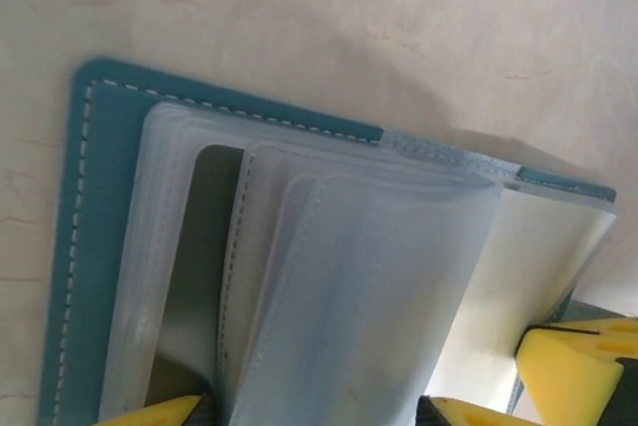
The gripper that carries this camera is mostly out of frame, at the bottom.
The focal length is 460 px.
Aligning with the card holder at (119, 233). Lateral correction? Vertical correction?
left: 3.5 cm, then up: 3.8 cm
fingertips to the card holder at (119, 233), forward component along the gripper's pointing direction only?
0.7 cm
